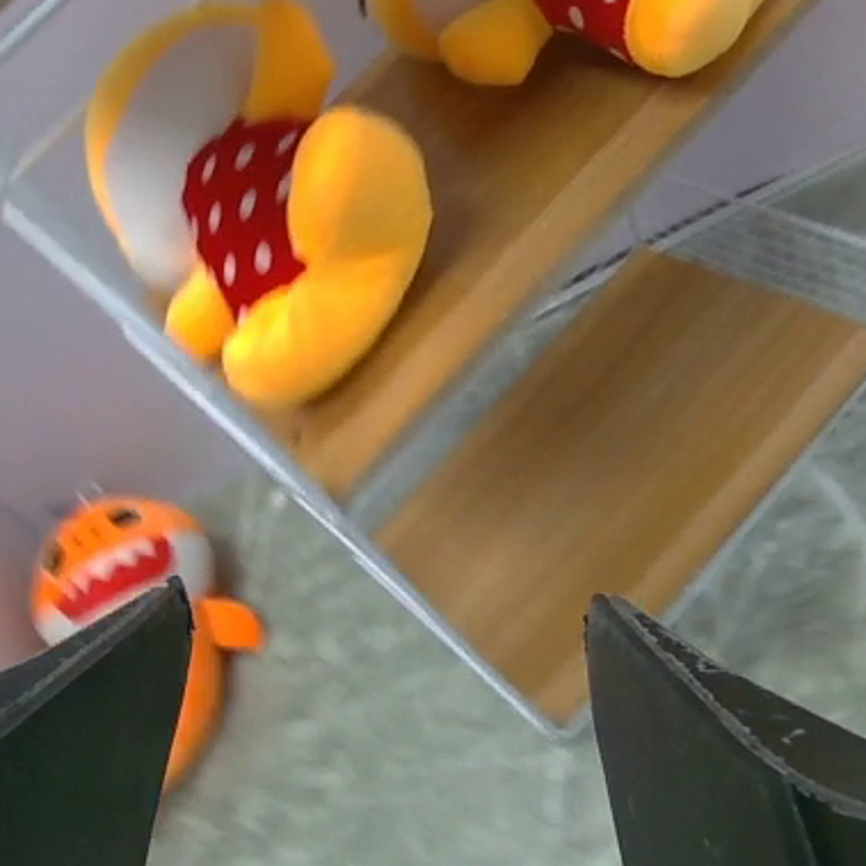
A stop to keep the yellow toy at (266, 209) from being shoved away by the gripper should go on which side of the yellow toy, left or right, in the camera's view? left
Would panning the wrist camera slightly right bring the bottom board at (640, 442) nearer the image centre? yes
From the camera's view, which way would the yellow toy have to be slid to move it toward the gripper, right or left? right
